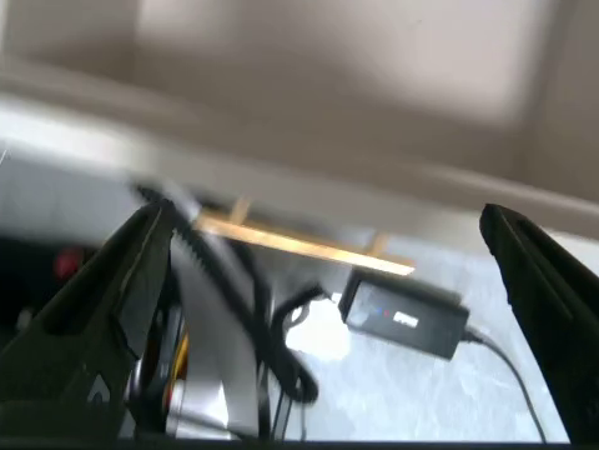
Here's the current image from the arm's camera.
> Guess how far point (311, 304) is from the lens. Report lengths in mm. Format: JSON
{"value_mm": 733}
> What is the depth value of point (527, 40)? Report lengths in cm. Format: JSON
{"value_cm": 33.9}
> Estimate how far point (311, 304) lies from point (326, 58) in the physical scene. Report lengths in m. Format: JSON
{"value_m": 0.485}
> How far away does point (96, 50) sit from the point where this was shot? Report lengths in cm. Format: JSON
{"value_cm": 27.4}
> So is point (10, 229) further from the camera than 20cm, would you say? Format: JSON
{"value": true}
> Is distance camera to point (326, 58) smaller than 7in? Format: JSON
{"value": false}
